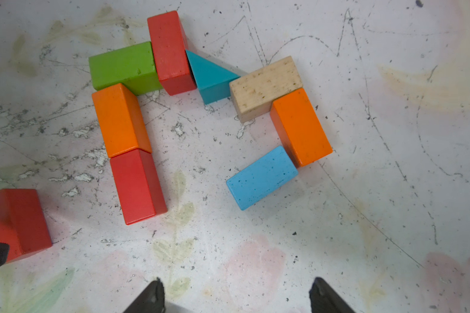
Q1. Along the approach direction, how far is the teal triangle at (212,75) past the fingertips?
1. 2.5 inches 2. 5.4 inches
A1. 2

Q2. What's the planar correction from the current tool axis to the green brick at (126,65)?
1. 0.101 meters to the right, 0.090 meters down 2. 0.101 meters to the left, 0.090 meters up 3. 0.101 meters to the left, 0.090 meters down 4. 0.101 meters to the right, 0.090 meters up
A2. 2

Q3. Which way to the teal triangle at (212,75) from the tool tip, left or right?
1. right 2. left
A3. 2

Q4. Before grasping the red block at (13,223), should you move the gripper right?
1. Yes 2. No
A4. 2

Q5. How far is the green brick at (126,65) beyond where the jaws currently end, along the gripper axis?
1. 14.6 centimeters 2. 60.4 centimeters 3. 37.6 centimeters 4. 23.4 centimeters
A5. 1

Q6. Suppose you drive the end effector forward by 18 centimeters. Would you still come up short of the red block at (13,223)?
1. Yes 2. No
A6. 2

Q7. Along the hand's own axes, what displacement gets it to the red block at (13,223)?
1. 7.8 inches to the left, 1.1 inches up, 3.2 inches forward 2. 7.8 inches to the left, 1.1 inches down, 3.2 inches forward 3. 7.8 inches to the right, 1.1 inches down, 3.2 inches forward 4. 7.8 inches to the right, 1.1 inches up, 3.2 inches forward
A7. 2

